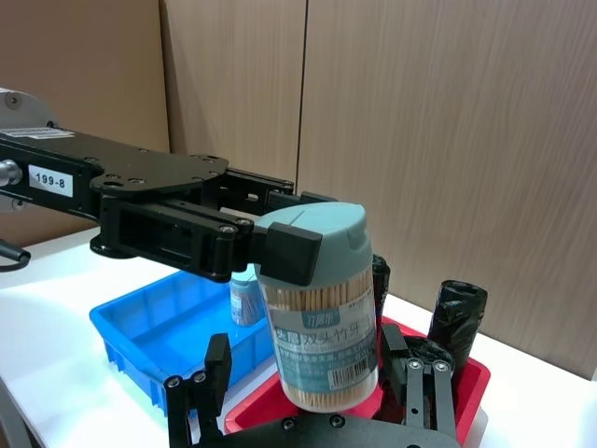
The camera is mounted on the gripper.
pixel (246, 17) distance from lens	25.8 inches
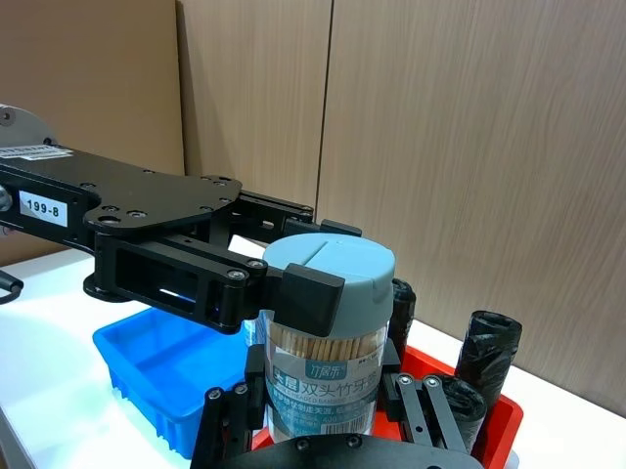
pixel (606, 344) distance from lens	18.2 inches
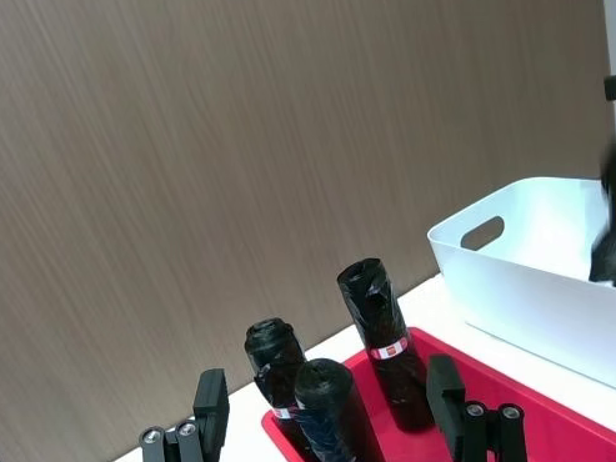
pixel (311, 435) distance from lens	11.9 inches
